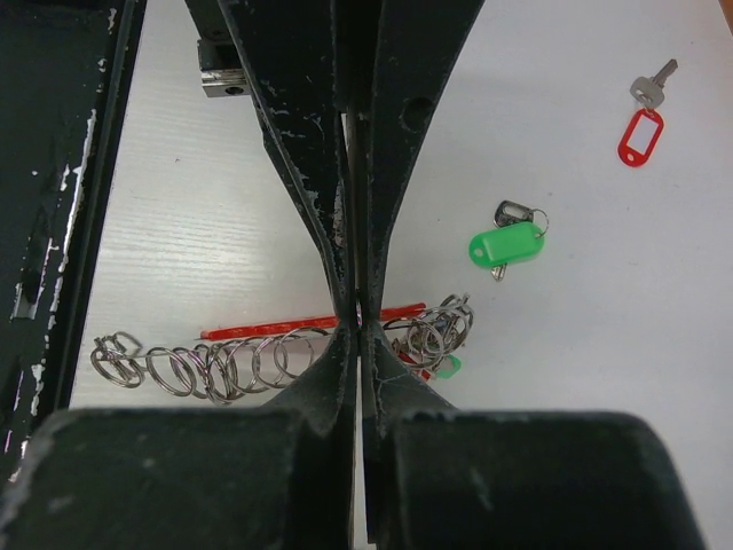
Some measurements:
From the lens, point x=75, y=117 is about 250 millimeters away.
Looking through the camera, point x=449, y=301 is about 264 millimeters away.
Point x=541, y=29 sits 319 millimeters from the camera.
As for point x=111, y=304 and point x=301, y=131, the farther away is point x=111, y=304.
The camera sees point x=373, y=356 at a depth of 107 millimeters.
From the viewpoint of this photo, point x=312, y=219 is 122 millimeters away.
